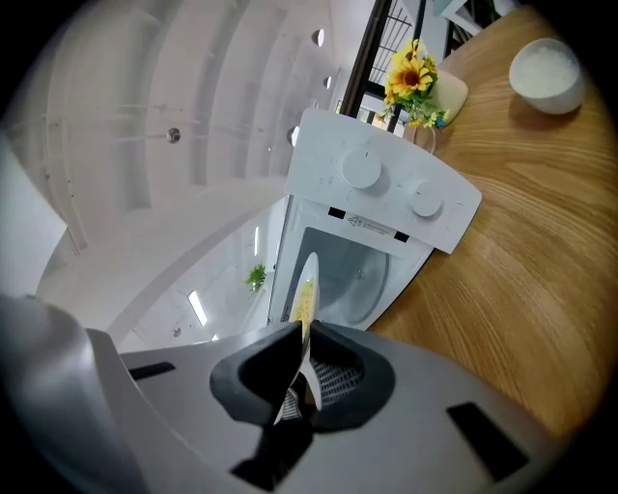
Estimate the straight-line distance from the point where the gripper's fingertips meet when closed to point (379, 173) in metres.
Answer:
0.14

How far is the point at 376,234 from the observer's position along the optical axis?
0.20 metres

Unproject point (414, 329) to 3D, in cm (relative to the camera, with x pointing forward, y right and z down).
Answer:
(21.2, 19.3, 14.3)

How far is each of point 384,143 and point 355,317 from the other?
0.36 m

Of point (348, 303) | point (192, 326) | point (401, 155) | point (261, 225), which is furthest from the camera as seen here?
point (261, 225)

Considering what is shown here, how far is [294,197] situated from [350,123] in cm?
11.0

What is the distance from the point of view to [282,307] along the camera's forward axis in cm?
30.7

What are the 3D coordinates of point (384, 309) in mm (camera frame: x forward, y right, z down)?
(300, 174, 134)

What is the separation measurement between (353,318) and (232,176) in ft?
13.60

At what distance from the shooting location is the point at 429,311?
19.5 cm

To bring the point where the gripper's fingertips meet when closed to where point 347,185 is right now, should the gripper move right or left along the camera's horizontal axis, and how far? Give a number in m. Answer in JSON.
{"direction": "right", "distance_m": 0.047}

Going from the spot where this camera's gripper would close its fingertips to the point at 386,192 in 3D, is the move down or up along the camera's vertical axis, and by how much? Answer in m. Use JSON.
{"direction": "up", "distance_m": 0.114}

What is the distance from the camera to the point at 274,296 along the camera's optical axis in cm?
29.4

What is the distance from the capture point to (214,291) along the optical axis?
3.32 metres

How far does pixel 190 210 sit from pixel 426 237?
8.786 ft

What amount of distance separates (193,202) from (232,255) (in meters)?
1.85

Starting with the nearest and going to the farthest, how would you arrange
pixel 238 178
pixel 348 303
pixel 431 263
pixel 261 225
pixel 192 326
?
pixel 431 263
pixel 348 303
pixel 192 326
pixel 238 178
pixel 261 225

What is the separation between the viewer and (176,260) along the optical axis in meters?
1.12

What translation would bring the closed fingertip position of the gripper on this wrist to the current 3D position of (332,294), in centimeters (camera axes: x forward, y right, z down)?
(39.9, 9.3, 10.5)

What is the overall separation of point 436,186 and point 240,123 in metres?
4.38

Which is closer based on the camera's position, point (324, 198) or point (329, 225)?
point (324, 198)

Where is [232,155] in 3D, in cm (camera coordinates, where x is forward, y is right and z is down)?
(298.8, -187.6, -234.0)

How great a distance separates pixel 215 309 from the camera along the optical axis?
11.359 ft

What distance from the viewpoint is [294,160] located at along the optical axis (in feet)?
0.44

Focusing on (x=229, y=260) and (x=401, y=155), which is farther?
(x=229, y=260)

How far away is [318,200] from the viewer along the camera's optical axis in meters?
0.15

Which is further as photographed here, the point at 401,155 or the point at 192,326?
the point at 192,326
